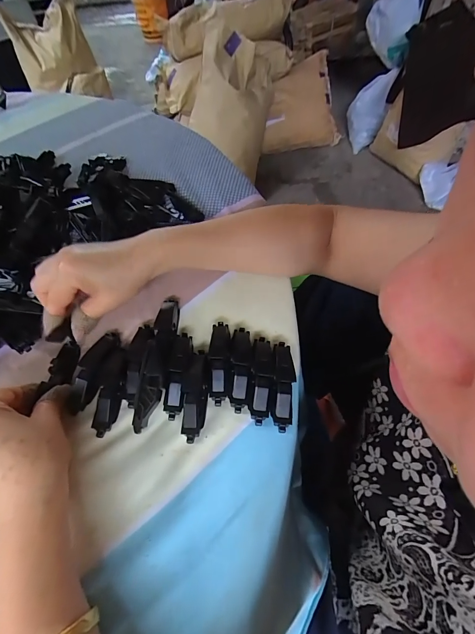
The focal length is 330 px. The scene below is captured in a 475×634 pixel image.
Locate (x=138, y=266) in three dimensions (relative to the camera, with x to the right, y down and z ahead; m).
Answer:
(-0.090, -0.046, 0.301)

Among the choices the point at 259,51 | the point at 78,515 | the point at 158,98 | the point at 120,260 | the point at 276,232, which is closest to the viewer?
the point at 78,515

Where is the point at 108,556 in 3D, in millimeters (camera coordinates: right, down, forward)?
(-90, 168, 232)

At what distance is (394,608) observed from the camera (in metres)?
0.213

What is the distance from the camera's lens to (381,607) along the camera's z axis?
0.207m

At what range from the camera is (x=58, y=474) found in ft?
0.714

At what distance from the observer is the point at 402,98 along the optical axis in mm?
1579

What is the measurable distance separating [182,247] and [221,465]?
198 mm

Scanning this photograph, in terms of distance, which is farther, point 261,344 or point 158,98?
point 158,98

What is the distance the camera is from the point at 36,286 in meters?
0.314

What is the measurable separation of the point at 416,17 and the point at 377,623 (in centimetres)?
222.2

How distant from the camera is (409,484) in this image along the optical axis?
0.274m

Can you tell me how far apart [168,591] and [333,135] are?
229.9 centimetres

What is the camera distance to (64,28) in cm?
190.9

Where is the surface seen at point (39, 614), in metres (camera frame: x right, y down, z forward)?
(-0.105, 0.158, 0.175)

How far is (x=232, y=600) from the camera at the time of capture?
22.1 cm

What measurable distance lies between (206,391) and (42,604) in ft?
0.542

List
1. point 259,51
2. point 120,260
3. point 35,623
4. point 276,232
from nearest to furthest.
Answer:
point 35,623 < point 120,260 < point 276,232 < point 259,51

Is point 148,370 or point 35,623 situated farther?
point 148,370

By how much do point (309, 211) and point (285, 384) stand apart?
0.184 metres

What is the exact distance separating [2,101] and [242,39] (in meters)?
1.429

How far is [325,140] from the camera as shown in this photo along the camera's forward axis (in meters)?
1.999

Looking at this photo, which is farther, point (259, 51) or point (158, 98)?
point (158, 98)
